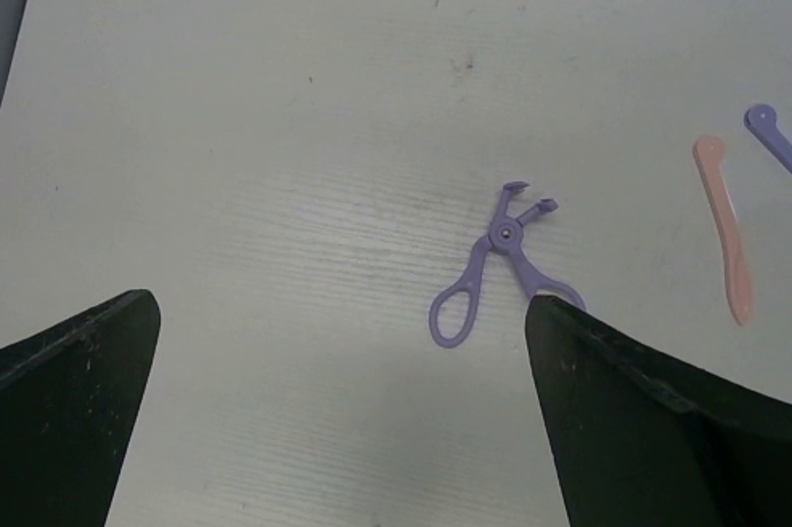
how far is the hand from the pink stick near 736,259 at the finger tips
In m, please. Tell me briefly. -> The distance separating the pink stick near 736,259 from the fingertips is 0.29 meters.
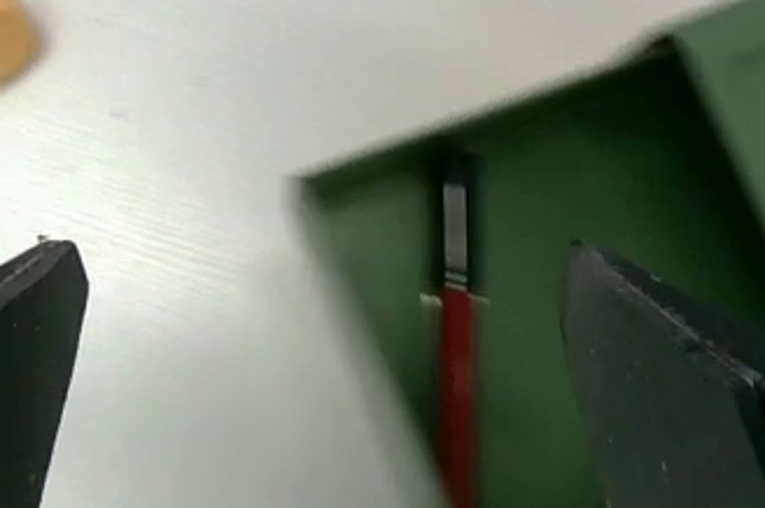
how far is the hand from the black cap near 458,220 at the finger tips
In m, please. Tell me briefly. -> The distance separating the black cap near 458,220 from the fingertips is 0.12 meters.
